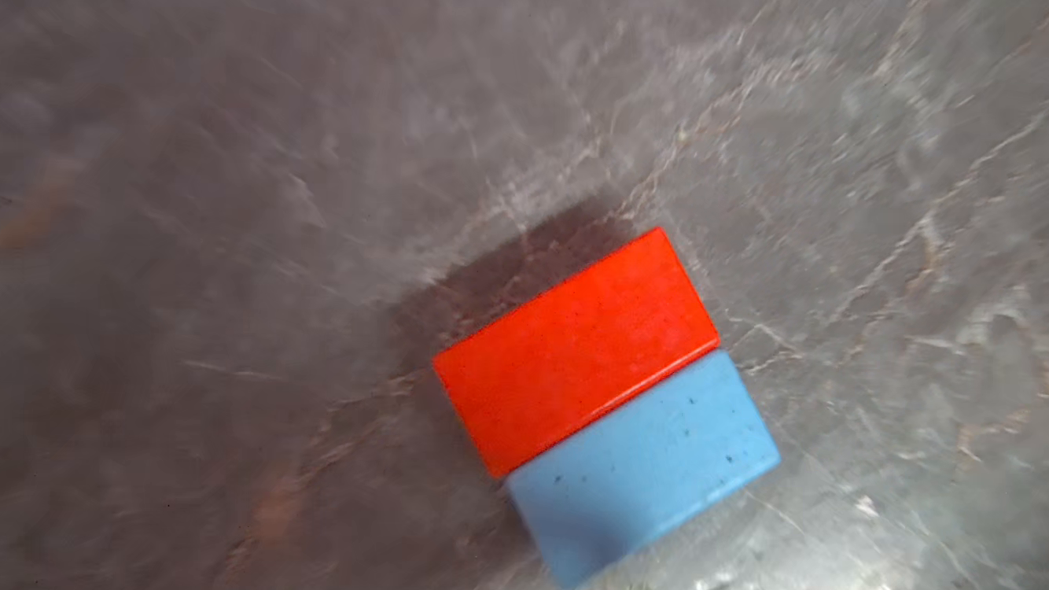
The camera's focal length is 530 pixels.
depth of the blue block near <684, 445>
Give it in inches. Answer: 4.7in
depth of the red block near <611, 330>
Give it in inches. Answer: 4.7in
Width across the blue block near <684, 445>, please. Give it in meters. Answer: 0.028m
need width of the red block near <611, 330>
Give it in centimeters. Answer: 2.9cm
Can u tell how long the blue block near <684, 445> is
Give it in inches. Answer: 2.2in
